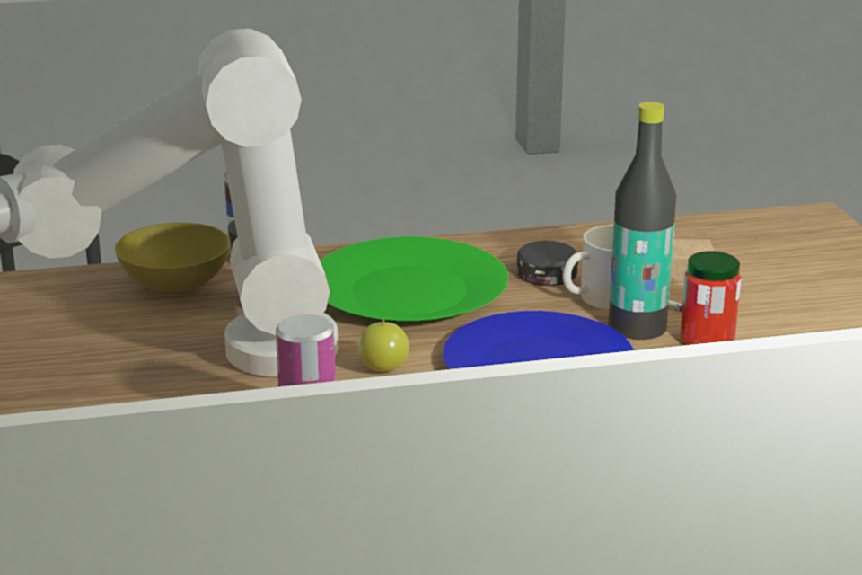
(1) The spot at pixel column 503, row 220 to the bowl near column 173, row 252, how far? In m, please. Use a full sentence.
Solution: The distance separating the spot at pixel column 503, row 220 and the bowl near column 173, row 252 is roughly 2.00 m.
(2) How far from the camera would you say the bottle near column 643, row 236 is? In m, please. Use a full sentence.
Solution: The z-distance from the camera to the bottle near column 643, row 236 is 1.91 m.
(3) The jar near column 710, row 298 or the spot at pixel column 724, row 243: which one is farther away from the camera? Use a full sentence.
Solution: Comparing the jar near column 710, row 298 with the spot at pixel column 724, row 243, the object at greater depth is the spot at pixel column 724, row 243.
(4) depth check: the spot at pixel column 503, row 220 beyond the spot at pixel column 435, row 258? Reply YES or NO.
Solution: YES
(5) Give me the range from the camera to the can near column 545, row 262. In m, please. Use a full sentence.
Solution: The camera is separated from the can near column 545, row 262 by 2.11 m.
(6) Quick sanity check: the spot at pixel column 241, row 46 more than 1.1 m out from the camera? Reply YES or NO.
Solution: YES
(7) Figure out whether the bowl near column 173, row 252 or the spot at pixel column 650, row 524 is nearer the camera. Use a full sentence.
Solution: When the spot at pixel column 650, row 524 and the bowl near column 173, row 252 are compared by distance to the camera, the closer is the spot at pixel column 650, row 524.
